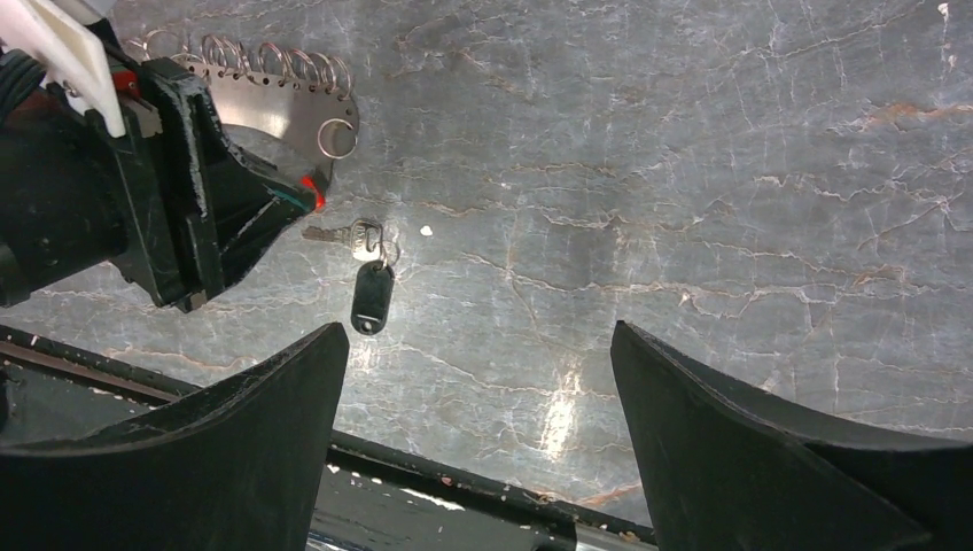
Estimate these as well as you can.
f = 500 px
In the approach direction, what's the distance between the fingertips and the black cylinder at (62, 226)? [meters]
0.036 meters
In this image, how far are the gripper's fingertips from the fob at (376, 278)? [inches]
6.9 inches
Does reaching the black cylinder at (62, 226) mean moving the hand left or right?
left
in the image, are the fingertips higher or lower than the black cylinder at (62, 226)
lower
